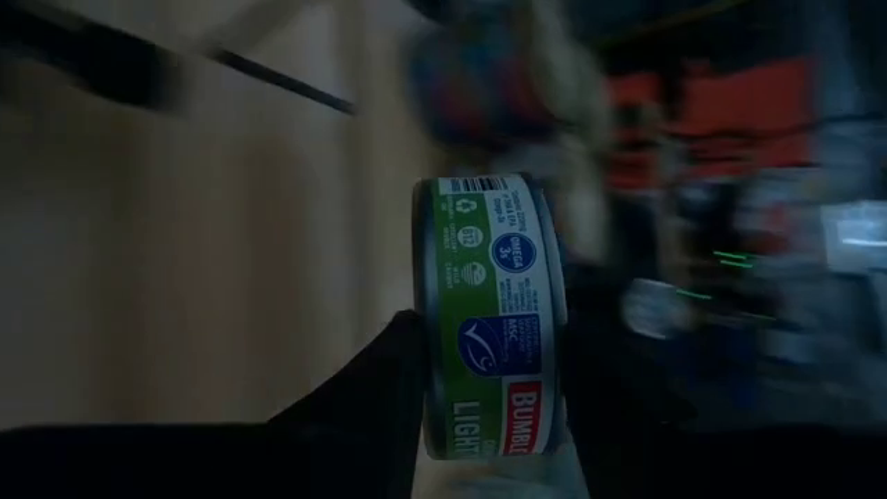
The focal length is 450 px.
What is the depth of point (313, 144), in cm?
39.9
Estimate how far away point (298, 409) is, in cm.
6.1
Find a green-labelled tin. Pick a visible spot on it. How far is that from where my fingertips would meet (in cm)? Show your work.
Where the fingertips would meet: pixel (491, 329), depth ≈ 10.9 cm
Green-labelled tin: pixel (488, 276), depth ≈ 9.8 cm
Ahead = object depth − fingertip depth = 9.8 − 10.9 = -1.1 cm
Right of the fingertips ≈ -0.2 cm
Down from the fingertips ≈ -1.3 cm
Straight-line distance = √(ahead² + right² + down²) = √((-1.1)² + (-0.2)² + (-1.3)²) = 1.7 cm
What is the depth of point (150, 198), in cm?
28.2
